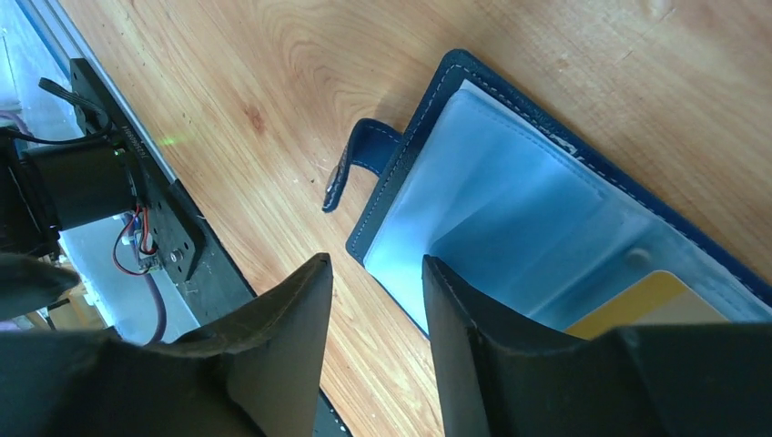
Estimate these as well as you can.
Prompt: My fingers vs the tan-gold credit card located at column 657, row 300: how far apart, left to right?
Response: Right: 7.6 centimetres

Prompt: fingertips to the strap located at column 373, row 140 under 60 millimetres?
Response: Yes

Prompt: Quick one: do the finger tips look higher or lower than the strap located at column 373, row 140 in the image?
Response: Lower

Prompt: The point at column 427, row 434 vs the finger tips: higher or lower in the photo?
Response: Lower

